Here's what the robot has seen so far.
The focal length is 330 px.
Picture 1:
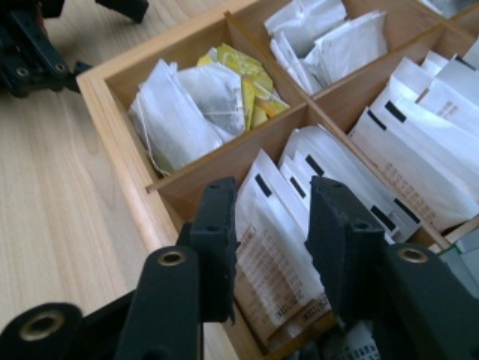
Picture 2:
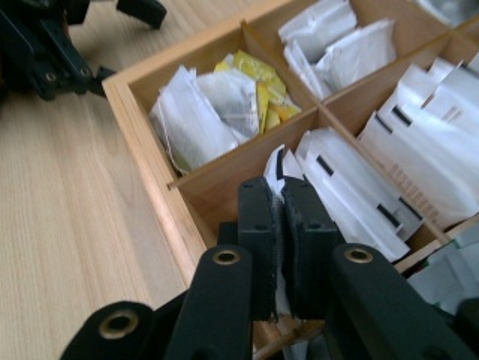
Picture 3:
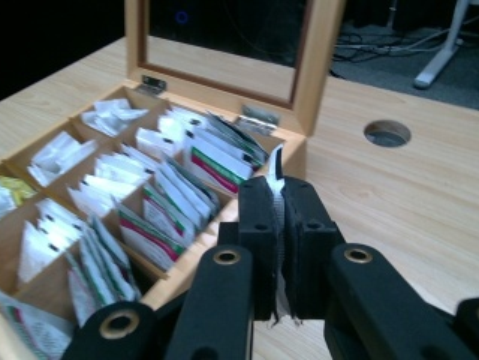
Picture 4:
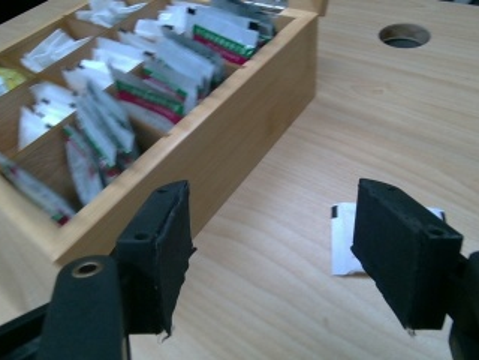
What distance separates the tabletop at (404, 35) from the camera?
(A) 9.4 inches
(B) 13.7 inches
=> B
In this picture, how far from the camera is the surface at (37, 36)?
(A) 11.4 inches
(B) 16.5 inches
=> A
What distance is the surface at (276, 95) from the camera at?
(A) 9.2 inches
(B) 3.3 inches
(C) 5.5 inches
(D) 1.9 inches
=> A
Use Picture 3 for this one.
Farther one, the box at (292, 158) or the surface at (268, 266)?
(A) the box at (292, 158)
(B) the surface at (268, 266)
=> A
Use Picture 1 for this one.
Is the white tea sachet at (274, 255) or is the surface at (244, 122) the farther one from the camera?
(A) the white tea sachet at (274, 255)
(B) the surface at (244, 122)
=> B
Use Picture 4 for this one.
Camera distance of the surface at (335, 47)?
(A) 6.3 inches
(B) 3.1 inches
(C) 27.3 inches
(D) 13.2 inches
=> D
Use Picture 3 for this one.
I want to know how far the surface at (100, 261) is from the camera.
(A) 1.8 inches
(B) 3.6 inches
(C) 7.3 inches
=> C
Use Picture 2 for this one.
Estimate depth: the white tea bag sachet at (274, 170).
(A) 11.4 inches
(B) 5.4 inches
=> B
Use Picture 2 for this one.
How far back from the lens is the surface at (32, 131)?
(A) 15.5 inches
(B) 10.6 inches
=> B
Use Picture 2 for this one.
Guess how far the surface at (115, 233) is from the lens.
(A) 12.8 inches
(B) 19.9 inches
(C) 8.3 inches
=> C
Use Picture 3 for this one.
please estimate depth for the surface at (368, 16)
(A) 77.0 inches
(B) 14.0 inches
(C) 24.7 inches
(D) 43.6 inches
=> A
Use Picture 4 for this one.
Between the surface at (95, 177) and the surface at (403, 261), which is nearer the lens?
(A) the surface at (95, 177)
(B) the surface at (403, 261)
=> B
